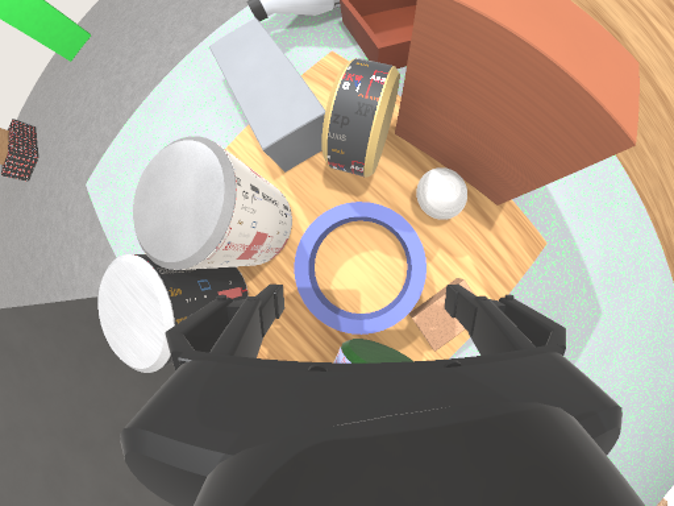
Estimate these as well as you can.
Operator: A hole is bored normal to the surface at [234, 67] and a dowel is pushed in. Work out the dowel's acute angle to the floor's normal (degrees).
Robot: 0
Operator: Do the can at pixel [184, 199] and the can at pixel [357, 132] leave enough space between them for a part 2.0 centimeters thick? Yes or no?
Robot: yes
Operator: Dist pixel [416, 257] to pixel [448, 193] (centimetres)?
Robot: 5.2
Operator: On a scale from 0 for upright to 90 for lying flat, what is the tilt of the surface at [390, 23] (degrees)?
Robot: 90
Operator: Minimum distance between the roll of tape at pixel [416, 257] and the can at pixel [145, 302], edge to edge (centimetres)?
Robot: 5.0
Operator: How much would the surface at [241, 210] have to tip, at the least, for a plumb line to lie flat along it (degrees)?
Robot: 0
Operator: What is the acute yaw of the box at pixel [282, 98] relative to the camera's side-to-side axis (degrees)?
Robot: 61
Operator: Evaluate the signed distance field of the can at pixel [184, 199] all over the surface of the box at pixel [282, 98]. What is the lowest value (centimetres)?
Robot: 1.5
